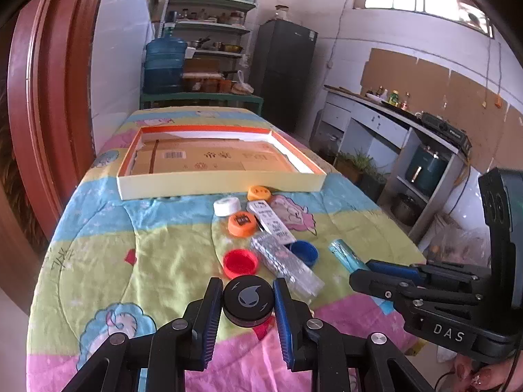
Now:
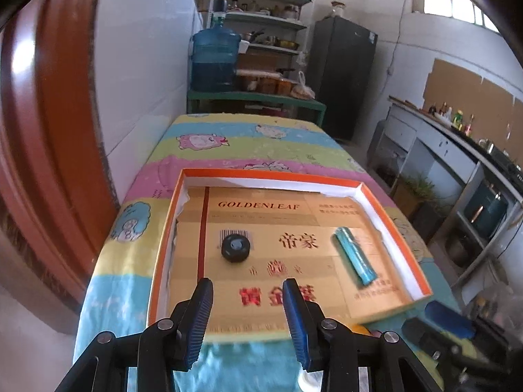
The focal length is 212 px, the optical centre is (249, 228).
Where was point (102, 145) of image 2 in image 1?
[90, 110]
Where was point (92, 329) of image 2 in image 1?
[75, 207]
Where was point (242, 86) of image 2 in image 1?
[187, 87]
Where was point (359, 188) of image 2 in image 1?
[270, 134]
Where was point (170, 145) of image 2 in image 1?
[130, 125]
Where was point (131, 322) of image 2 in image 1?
[104, 194]
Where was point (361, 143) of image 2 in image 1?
[304, 134]
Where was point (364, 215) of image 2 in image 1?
[273, 148]
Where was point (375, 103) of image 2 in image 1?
[315, 96]
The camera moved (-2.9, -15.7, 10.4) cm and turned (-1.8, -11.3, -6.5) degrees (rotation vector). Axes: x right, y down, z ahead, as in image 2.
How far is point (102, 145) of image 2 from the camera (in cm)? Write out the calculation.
Same point in image 1: (90, 110)
Lens distortion: too large to triangulate
Estimated depth ≈ 20.4 cm
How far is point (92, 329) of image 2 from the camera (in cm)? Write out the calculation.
Same point in image 1: (75, 207)
Lens distortion: too large to triangulate
Estimated depth ≈ 14.4 cm
